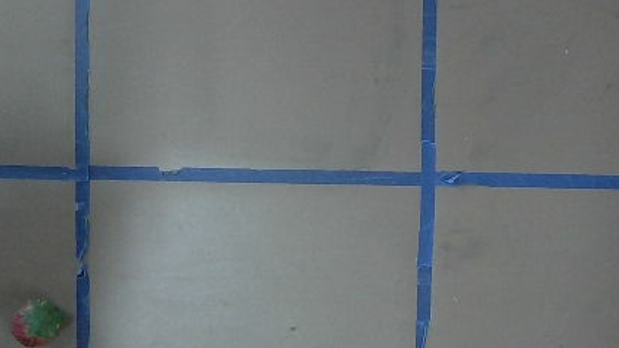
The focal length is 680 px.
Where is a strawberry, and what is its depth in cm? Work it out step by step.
Position in the image: (40, 319)
Edge pixels: (22, 308), (53, 338)
Size in the image = sqrt((53 - 22)^2 + (338 - 308)^2) = 43 px
True size: about 2.9 cm
Distance = focal length * true size / size in the image = 680 * 2.9 / 43 = 45.9 cm
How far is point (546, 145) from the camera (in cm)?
47.4
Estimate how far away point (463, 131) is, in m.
0.474
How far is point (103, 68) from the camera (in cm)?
47.6
